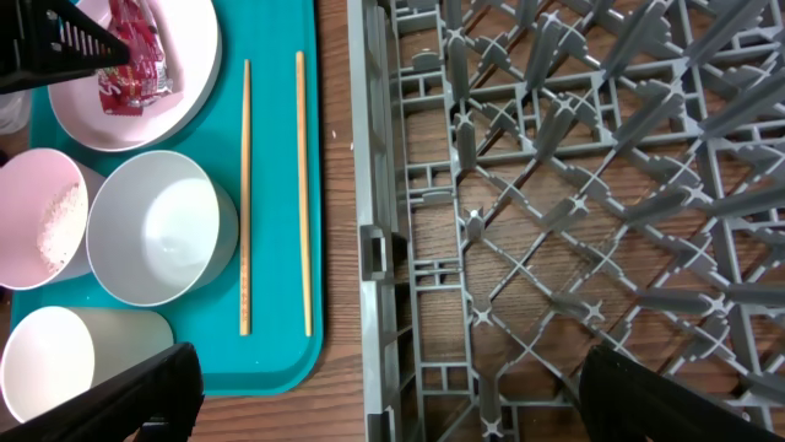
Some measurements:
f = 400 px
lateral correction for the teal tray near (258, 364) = Left
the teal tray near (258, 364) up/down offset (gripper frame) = 17 centimeters down
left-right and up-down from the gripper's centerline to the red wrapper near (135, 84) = 22 centimeters to the left; 4 centimeters up
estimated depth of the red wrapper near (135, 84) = 34 centimeters
